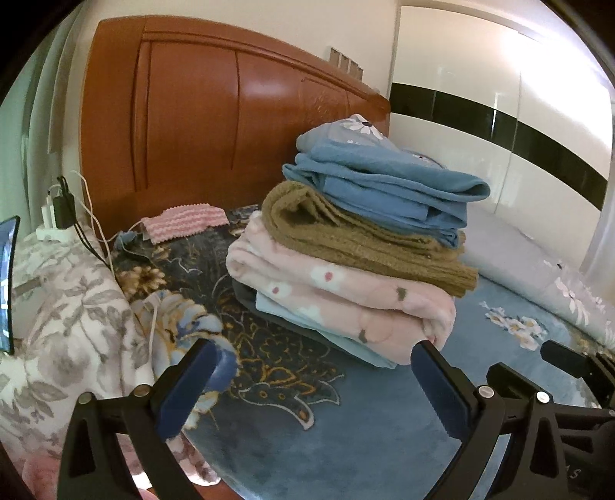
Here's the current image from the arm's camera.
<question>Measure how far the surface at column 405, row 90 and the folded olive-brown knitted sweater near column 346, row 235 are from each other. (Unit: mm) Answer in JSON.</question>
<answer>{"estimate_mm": 2001}</answer>
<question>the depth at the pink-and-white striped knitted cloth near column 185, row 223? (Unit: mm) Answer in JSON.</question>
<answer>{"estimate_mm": 487}</answer>
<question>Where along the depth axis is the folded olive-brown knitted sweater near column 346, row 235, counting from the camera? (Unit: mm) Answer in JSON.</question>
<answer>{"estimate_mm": 249}</answer>
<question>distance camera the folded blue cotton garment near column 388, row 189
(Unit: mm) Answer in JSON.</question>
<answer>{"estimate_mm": 224}</answer>
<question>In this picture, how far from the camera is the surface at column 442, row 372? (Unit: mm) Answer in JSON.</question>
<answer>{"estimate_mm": 77}</answer>
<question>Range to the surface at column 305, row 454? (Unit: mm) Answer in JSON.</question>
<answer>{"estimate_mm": 180}</answer>
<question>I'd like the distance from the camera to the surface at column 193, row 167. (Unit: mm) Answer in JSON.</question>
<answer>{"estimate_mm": 519}</answer>
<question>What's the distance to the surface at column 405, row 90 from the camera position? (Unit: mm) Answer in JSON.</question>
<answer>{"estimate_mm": 1422}</answer>
